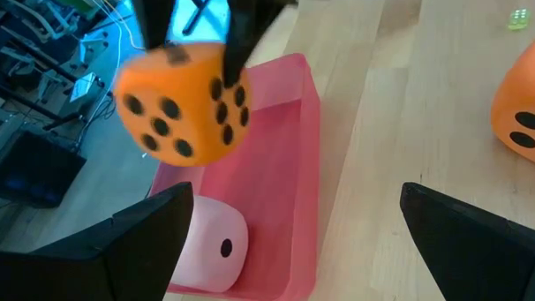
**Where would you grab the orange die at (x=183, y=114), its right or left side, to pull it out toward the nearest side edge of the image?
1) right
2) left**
2

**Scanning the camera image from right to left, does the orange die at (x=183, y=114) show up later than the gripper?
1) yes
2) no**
1

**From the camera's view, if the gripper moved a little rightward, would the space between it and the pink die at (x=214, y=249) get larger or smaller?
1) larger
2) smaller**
1

